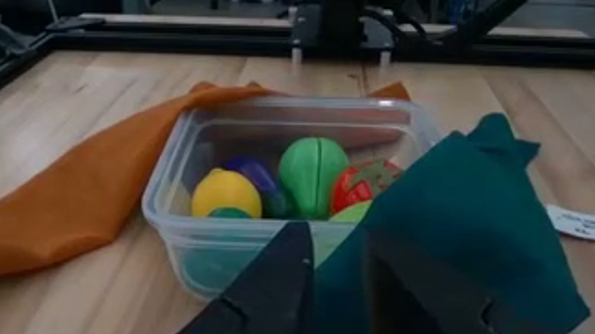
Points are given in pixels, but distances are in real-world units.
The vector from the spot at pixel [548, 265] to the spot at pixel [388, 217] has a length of 0.080m.
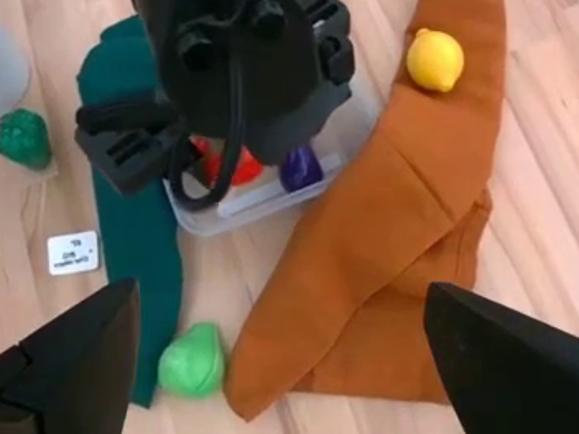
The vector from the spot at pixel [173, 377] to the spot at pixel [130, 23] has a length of 0.341m.
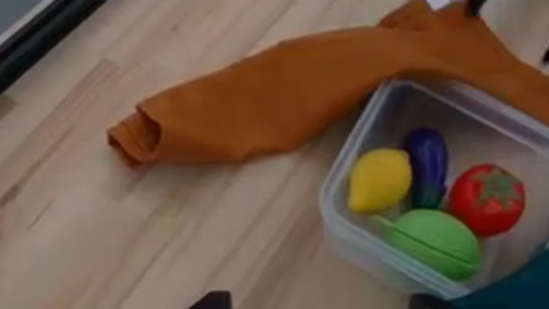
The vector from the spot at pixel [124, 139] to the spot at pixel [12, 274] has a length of 0.124m.
